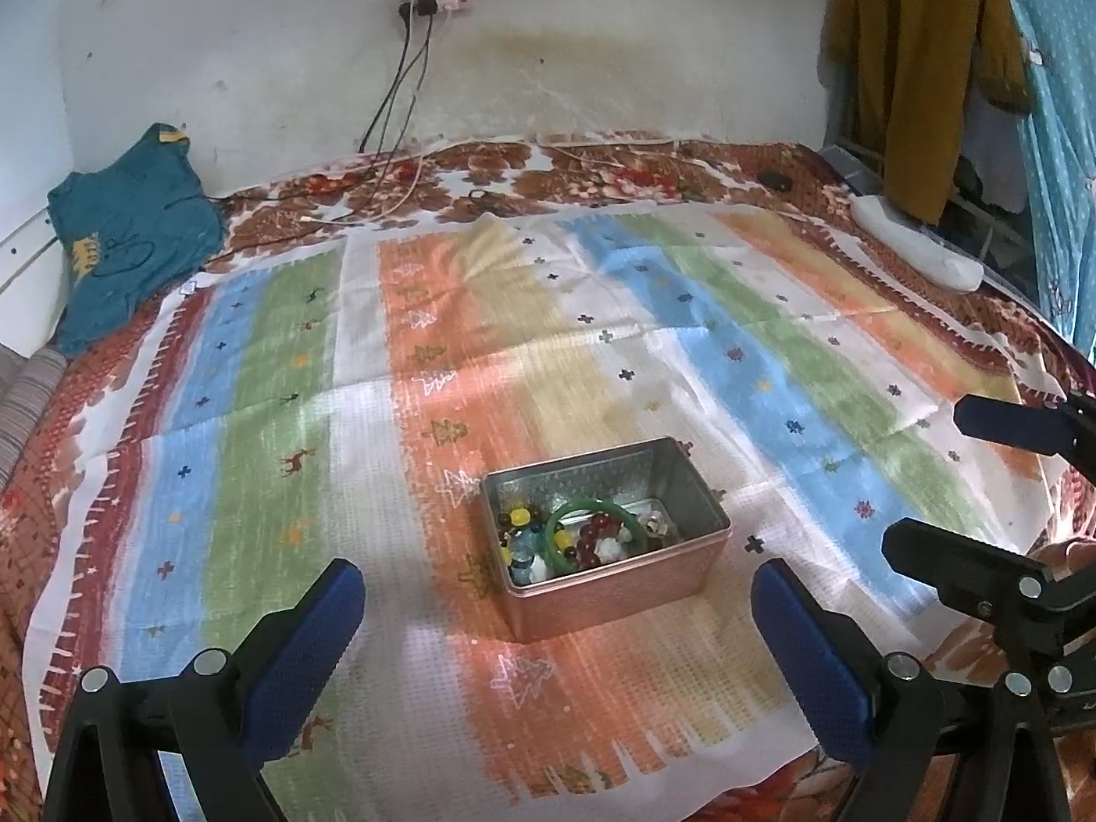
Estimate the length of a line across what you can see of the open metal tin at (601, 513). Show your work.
True size ≈ 11.4 cm
Edges: (587, 453), (627, 617)
Size in pixels = √((627 - 587)² + (617 - 453)²) = 169 px
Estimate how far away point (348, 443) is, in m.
0.401
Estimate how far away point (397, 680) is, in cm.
25.3
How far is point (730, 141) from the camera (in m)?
1.129
